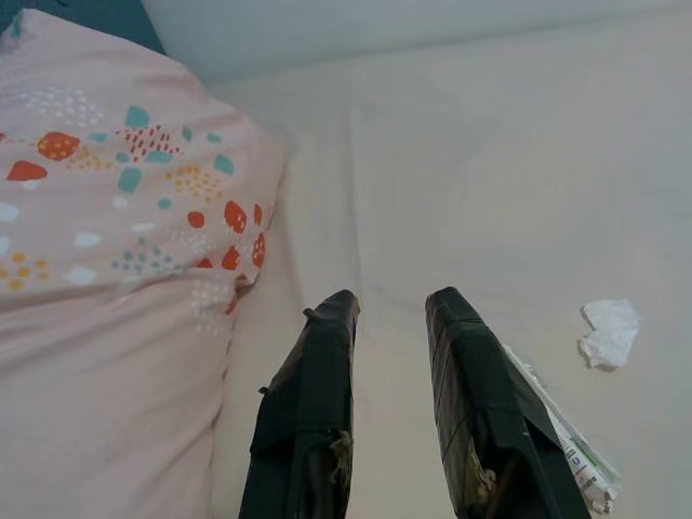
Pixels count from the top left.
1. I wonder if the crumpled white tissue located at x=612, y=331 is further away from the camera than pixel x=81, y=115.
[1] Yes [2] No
[2] No
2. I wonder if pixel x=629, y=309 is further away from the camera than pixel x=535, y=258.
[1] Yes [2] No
[2] No
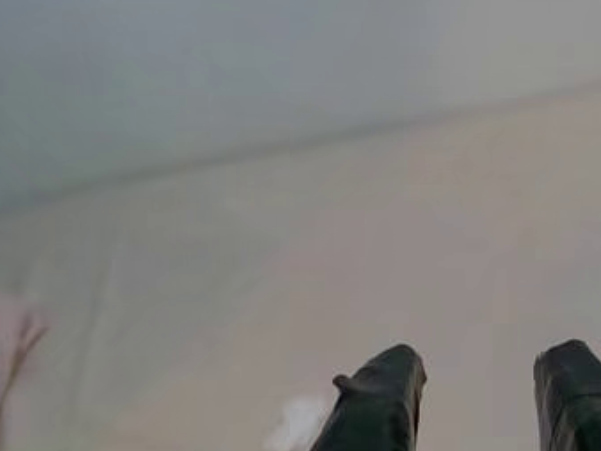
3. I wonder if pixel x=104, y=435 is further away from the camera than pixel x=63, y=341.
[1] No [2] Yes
[1] No
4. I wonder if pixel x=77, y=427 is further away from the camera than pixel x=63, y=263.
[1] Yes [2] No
[2] No
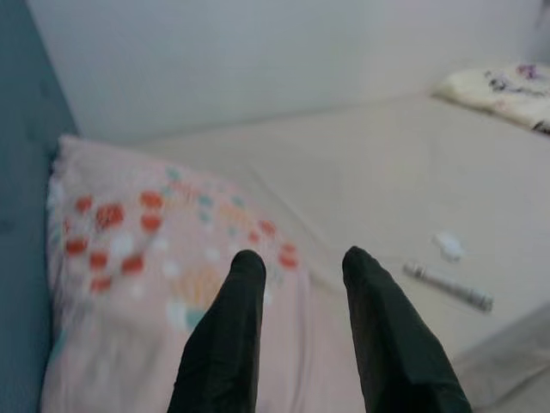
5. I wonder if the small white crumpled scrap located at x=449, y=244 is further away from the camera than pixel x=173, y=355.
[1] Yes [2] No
[1] Yes
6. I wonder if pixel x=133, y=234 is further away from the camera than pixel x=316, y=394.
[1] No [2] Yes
[2] Yes
